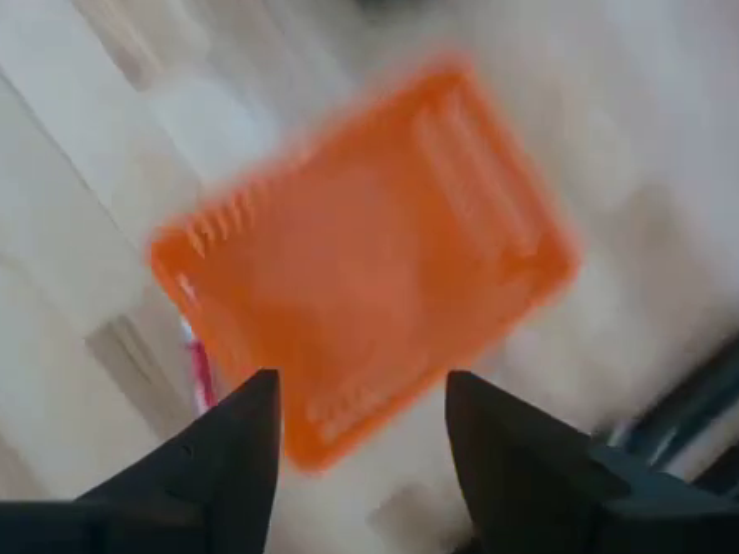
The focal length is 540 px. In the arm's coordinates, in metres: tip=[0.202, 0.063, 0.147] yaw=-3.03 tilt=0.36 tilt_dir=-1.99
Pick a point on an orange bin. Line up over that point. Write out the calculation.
Orange bin: pixel (362, 301)
Going straight down, the gripper lands at: (271, 316)
Offset right in the image: about 0.046 m
Offset up in the image: about 0.006 m
Image right, in the arm's axes = (cos(yaw), sin(yaw)) = (cos(-3.03), sin(-3.03)) = (-0.994, -0.111)
Image up, in the arm's axes = (-sin(yaw), cos(yaw)) = (0.111, -0.994)
Move = offset right * image right + offset up * image up = 0.046 * (-0.994, -0.111) + 0.006 * (0.111, -0.994) = (-0.045, -0.011) m
New position = tip + move = (0.202, 0.063) + (-0.045, -0.011) = (0.157, 0.052) m
Length of the move = sqrt((-0.045)^2 + (-0.011)^2) = 0.046 m
Lined up already (within 0.02 m)? 0.046 >= 0.02, so no
